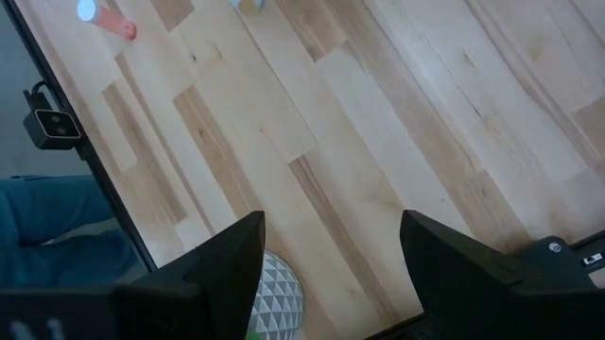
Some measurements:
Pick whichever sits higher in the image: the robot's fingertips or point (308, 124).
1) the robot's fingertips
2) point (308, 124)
2)

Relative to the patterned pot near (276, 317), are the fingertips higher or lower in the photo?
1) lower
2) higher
2)

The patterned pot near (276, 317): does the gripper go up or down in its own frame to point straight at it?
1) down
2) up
1)

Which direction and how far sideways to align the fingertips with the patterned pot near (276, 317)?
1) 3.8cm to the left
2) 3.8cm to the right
1)

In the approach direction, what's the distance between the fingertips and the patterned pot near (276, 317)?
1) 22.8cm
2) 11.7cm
2)

